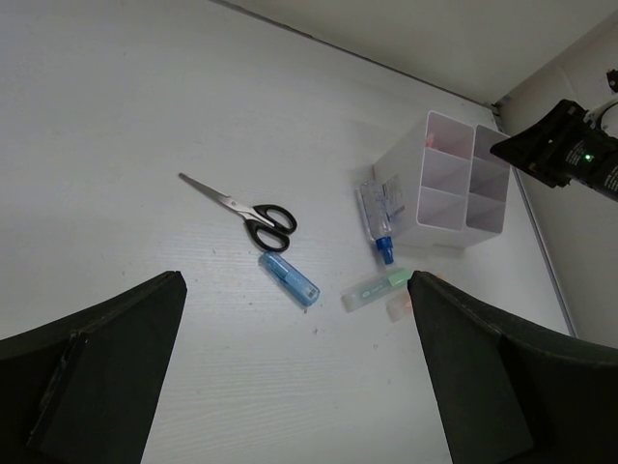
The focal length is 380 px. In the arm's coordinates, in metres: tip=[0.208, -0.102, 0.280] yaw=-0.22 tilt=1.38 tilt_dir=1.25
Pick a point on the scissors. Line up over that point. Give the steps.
Scissors: pixel (258, 221)
Spot straight below the gripper: (177, 365)
Error right in the picture ≈ 0.070 m
Error up in the picture ≈ 0.174 m
Picture right, in the arm's axes = (cos(yaw), sin(yaw)) = (cos(-0.22), sin(-0.22)) = (0.976, -0.218)
Picture up, in the arm's axes = (-sin(yaw), cos(yaw)) = (0.218, 0.976)
Move = error right · picture right + error up · picture up = 0.070 · (0.976, -0.218) + 0.174 · (0.218, 0.976) = (0.106, 0.155) m
New position = tip + move = (0.208, -0.102) + (0.106, 0.155) = (0.314, 0.053) m
Distance to move = √(0.106² + 0.155²) = 0.188 m
Lined up before the move (within 0.02 m)? 0.188 ≥ 0.02, so no
